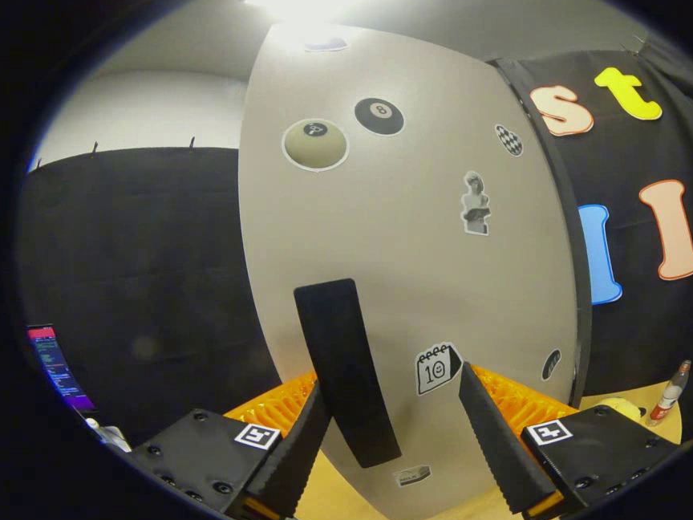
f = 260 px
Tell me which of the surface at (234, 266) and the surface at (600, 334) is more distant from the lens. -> surface at (234, 266)
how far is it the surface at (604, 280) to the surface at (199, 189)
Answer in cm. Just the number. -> 143.0
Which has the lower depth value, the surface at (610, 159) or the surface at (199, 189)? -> surface at (610, 159)
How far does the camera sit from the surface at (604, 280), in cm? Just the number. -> 38.9
